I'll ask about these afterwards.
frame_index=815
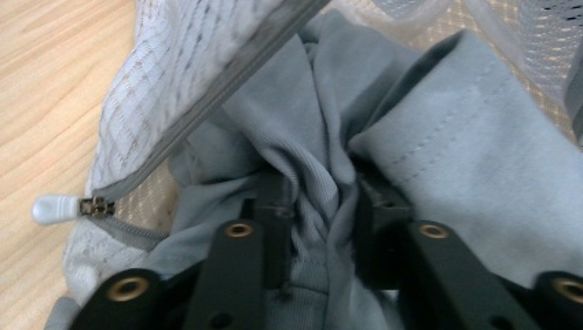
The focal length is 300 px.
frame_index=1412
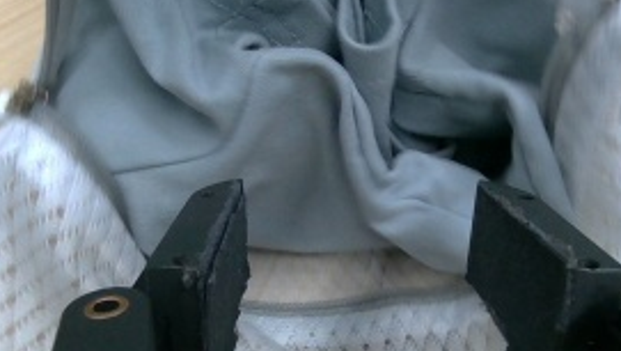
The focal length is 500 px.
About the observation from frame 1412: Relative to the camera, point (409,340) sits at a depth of 123 mm.
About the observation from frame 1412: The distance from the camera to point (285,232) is 161 mm.
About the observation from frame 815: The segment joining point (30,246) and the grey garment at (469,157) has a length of 175 mm.
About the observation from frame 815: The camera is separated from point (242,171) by 109 mm.
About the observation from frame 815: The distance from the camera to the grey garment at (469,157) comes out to 87 mm.
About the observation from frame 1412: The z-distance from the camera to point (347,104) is 147 mm.
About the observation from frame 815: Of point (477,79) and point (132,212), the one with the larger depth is point (132,212).
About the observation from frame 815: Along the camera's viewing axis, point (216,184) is 108 mm out.
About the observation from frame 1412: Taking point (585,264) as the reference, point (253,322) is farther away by 61 mm.
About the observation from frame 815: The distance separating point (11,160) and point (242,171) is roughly 122 mm.
